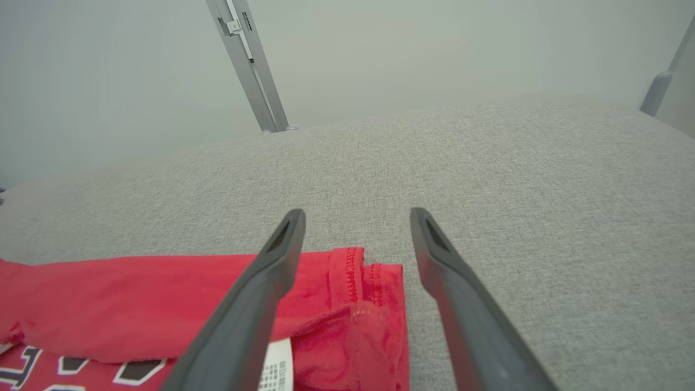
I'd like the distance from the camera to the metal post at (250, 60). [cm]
Roughly 61.7 cm

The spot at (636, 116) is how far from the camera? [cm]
Roughly 28.0 cm

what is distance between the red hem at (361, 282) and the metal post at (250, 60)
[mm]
Roughly 634 mm

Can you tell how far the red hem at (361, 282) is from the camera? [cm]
Roughly 15.0 cm

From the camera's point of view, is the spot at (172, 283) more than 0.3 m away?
Nope

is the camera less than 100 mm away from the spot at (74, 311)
Nope

